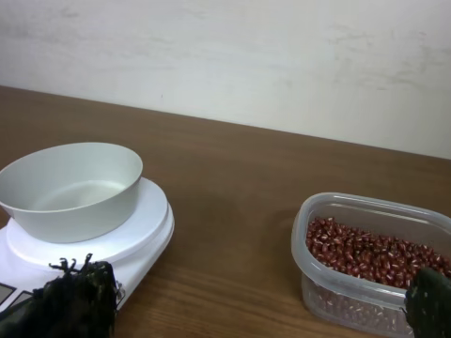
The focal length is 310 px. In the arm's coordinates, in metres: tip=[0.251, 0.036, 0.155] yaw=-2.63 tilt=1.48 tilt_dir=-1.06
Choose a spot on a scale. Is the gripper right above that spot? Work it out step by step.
Scale: at (10, 258)
Spot straight below the gripper: below the image
Offset right in the image ~ -0.214 m
Offset up in the image ~ 0.124 m
Image right, in the arm's axes = (cos(yaw), sin(yaw)) = (cos(-2.63), sin(-2.63)) = (-0.872, -0.490)
Image up, in the arm's axes = (-sin(yaw), cos(yaw)) = (0.490, -0.872)
Move = offset right * image right + offset up * image up = -0.214 * (-0.872, -0.490) + 0.124 * (0.490, -0.872) = (0.247, -0.003) m
Goal = tip + move = (0.251, 0.036) + (0.247, -0.003) = (0.498, 0.033) m
Distance to move = sqrt(0.247**2 + (-0.003)**2) = 0.247 m
Lined up (within 0.02 m)? 0.247 >= 0.02, so no
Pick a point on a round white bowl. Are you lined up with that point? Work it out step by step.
Round white bowl: at (65, 189)
Spot straight below the gripper: below the image
Offset right in the image ~ -0.207 m
Offset up in the image ~ 0.203 m
Image right, in the arm's axes = (cos(yaw), sin(yaw)) = (cos(-2.63), sin(-2.63)) = (-0.872, -0.490)
Image up, in the arm's axes = (-sin(yaw), cos(yaw)) = (0.490, -0.872)
Move = offset right * image right + offset up * image up = -0.207 * (-0.872, -0.490) + 0.203 * (0.490, -0.872) = (0.280, -0.076) m
Goal = tip + move = (0.251, 0.036) + (0.280, -0.076) = (0.531, -0.040) m
Distance to move = sqrt(0.280**2 + (-0.076)**2) = 0.290 m
Lined up (within 0.02 m)? 0.290 >= 0.02, so no
